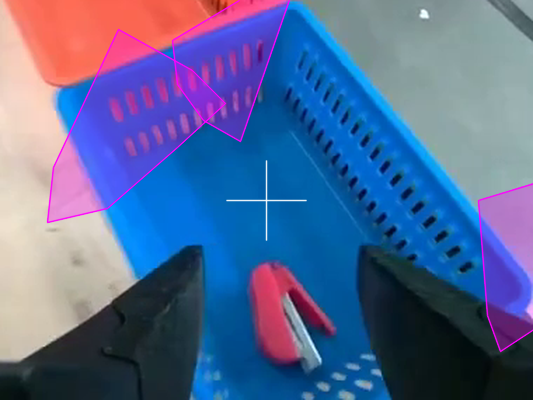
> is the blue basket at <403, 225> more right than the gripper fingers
yes
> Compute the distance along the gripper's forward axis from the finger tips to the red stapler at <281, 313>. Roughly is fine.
about 5cm
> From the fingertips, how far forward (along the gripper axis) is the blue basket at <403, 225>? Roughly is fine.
about 8cm
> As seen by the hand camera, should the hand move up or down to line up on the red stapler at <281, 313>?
down
